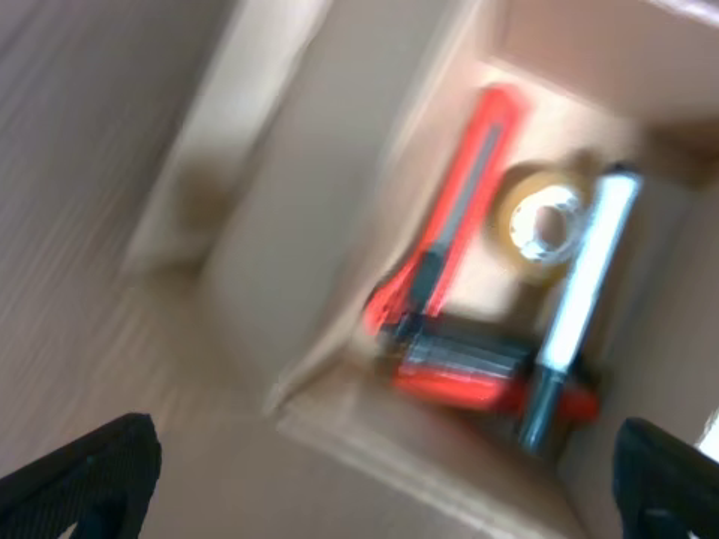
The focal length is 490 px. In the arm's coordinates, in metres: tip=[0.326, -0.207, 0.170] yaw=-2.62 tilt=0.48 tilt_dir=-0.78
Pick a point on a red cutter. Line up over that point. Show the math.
Red cutter: at (457, 195)
Spot straight below the gripper: (417, 335)
Offset right in the picture ≈ 0.021 m
Offset up in the picture ≈ 0.076 m
Picture right, in the arm's axes = (cos(yaw), sin(yaw)) = (cos(-2.62), sin(-2.62)) = (-0.867, -0.498)
Picture up, in the arm's axes = (-sin(yaw), cos(yaw)) = (0.498, -0.867)
Move = offset right · picture right + offset up · picture up = 0.021 · (-0.867, -0.498) + 0.076 · (0.498, -0.867) = (0.020, -0.076) m
Target = tip + move = (0.326, -0.207) + (0.020, -0.076) = (0.346, -0.283) m
Distance to move = √(0.020² + (-0.076)²) = 0.079 m
Lined up before moving (within 0.02 m)? 0.079 ≥ 0.02, so no
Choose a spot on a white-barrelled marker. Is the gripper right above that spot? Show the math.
White-barrelled marker: at (583, 292)
Spot straight below the gripper: (417, 335)
Offset right in the picture ≈ 0.083 m
Offset up in the picture ≈ 0.025 m
Picture right, in the arm's axes = (cos(yaw), sin(yaw)) = (cos(-2.62), sin(-2.62)) = (-0.867, -0.498)
Picture up, in the arm's axes = (-sin(yaw), cos(yaw)) = (0.498, -0.867)
Move = offset right · picture right + offset up · picture up = 0.083 · (-0.867, -0.498) + 0.025 · (0.498, -0.867) = (-0.060, -0.063) m
Target = tip + move = (0.326, -0.207) + (-0.060, -0.063) = (0.266, -0.270) m
Distance to move = √((-0.060)² + (-0.063)²) = 0.087 m
Lined up (within 0.02 m)? 0.087 ≥ 0.02, so no
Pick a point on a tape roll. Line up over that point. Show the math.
Tape roll: at (541, 225)
Spot straight below the gripper: (417, 335)
Offset right in the picture ≈ 0.064 m
Offset up in the picture ≈ 0.060 m
Picture right, in the arm's axes = (cos(yaw), sin(yaw)) = (cos(-2.62), sin(-2.62)) = (-0.867, -0.498)
Picture up, in the arm's axes = (-sin(yaw), cos(yaw)) = (0.498, -0.867)
Move = offset right · picture right + offset up · picture up = 0.064 · (-0.867, -0.498) + 0.060 · (0.498, -0.867) = (-0.026, -0.084) m
Target = tip + move = (0.326, -0.207) + (-0.026, -0.084) = (0.300, -0.291) m
Distance to move = √((-0.026)² + (-0.084)²) = 0.088 m
Lined up before moving (within 0.02 m)? 0.088 ≥ 0.02, so no
